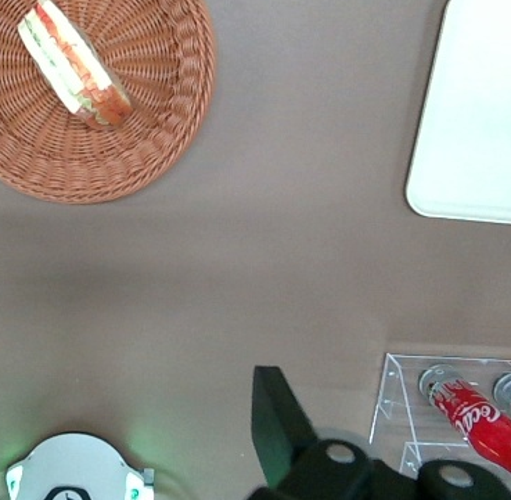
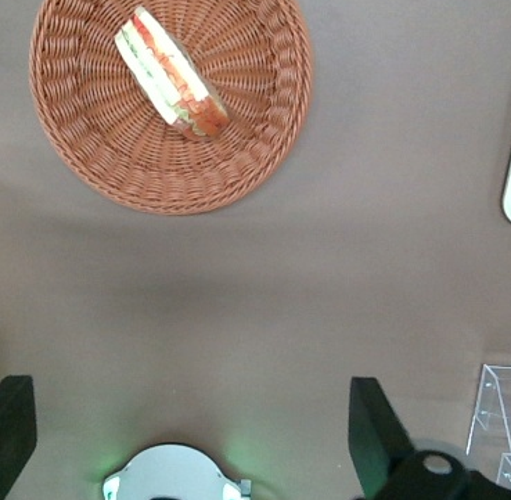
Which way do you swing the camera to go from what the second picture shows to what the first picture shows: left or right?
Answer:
right
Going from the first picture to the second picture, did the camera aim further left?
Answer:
yes
